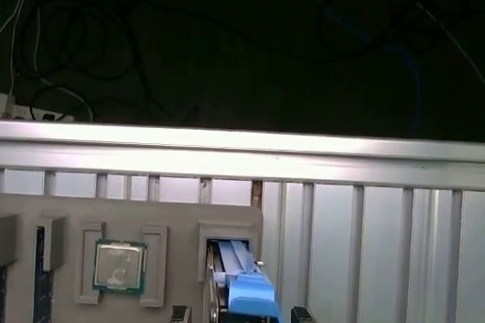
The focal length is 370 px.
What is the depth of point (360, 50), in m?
1.124
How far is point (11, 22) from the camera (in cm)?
110.4
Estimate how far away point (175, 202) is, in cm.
27.8
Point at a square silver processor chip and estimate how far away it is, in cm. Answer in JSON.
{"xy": [119, 258], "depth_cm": 26.4}
